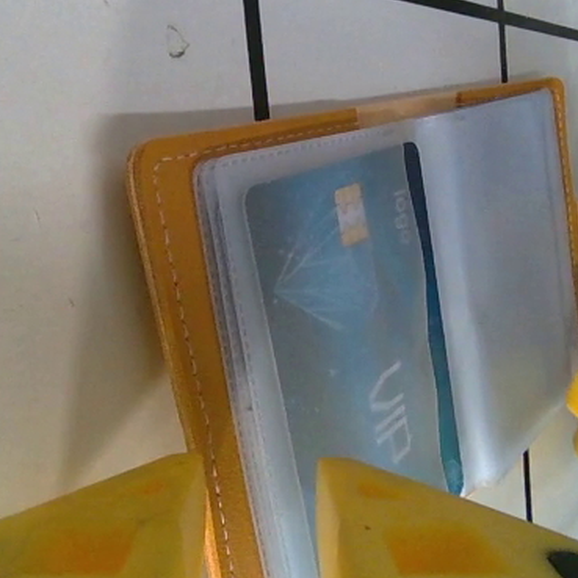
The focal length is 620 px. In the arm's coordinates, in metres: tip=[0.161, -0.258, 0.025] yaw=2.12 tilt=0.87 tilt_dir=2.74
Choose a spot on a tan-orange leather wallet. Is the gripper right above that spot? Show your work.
Tan-orange leather wallet: pixel (173, 335)
Going straight down, the gripper lands at: (223, 473)
Error right in the image ≈ -0.008 m
Error up in the image ≈ 0.023 m
Image right, in the arm's axes = (cos(yaw), sin(yaw)) = (cos(2.12), sin(2.12)) = (-0.522, 0.853)
Image up, in the arm's axes = (-sin(yaw), cos(yaw)) = (-0.853, -0.522)
Move = error right × image right + error up × image up = -0.008 × (-0.522, 0.853) + 0.023 × (-0.853, -0.522) = (-0.015, -0.019) m
Goal = tip + move = (0.161, -0.258) + (-0.015, -0.019) = (0.146, -0.277) m
Distance to move = √((-0.015)² + (-0.019)²) = 0.024 m
Lined up (within 0.02 m)? 0.024 ≥ 0.02, so no
